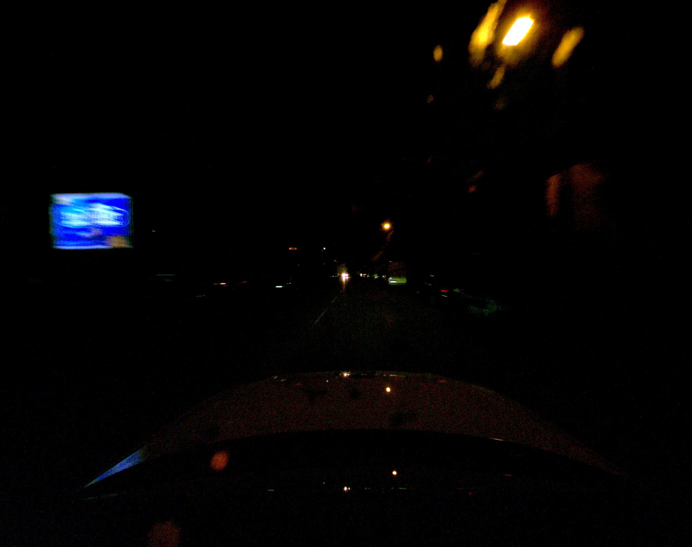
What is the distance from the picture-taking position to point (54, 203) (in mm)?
12121

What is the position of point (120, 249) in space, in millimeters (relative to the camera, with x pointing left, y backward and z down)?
(10683, -11994, -1009)

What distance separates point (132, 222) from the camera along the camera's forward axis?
12.1 m

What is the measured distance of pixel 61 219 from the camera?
1215 centimetres

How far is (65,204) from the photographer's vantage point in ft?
40.1

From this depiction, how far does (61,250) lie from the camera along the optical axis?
12.0 metres

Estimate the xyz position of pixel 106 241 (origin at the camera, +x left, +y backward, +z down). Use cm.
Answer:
(1147, -1215, -142)

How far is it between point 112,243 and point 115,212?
4.83 feet

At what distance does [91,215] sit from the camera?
12149 millimetres

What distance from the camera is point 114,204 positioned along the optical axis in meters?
12.1

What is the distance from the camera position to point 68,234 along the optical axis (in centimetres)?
1221

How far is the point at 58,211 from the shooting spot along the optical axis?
12169mm

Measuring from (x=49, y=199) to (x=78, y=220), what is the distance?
2368 mm

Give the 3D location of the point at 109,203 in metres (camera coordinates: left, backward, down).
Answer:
(11.30, -12.10, -3.15)
